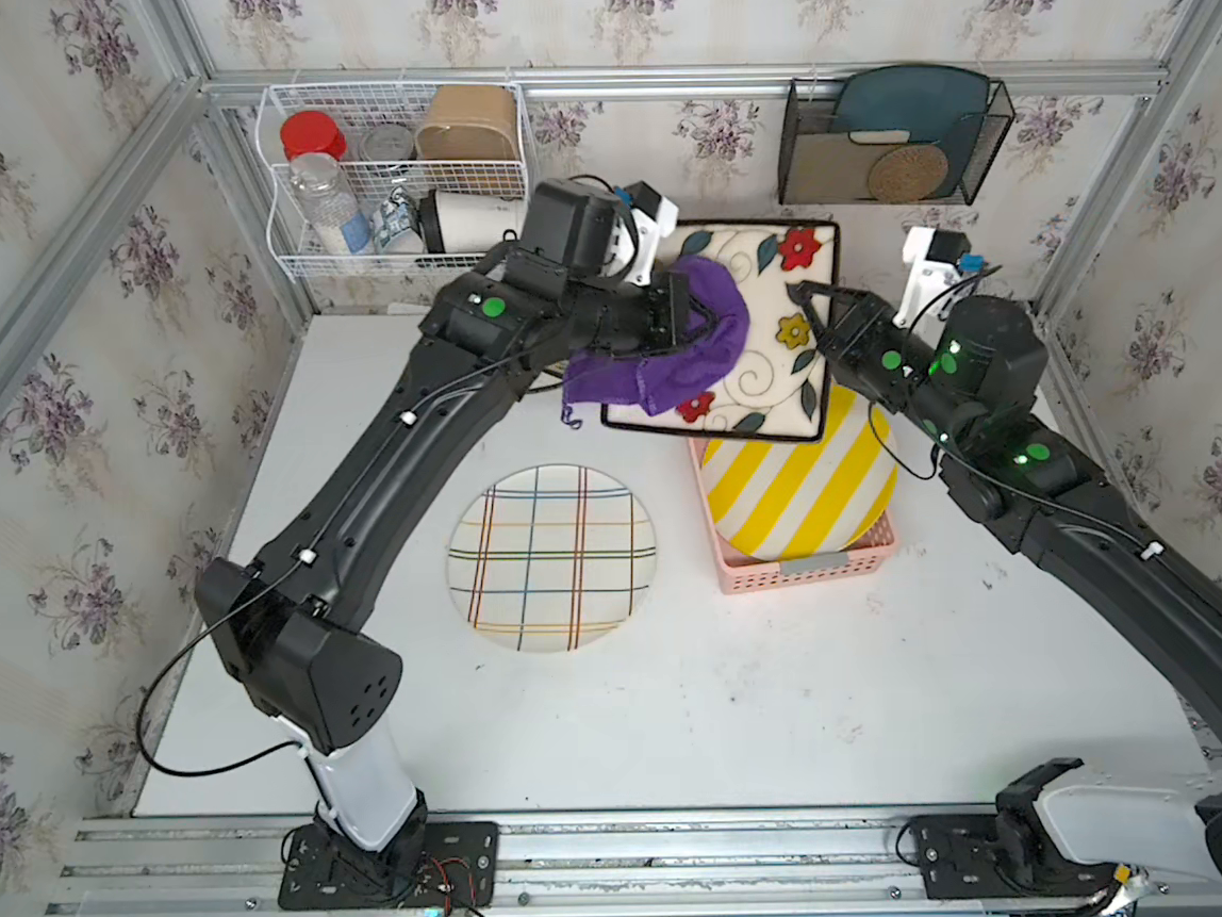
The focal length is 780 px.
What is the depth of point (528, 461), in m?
1.04
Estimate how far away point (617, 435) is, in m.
0.73
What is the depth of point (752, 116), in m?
1.04
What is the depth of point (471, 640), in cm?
89.5
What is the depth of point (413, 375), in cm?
49.7
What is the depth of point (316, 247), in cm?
94.7
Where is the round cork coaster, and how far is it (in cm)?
(903, 173), 98.7 cm
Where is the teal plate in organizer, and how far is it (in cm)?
(944, 108), 97.3 cm
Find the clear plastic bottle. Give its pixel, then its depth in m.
(314, 177), 0.868 m
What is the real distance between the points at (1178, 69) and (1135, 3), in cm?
9.9
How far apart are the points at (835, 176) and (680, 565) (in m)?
0.52
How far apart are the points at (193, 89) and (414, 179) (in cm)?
27.7
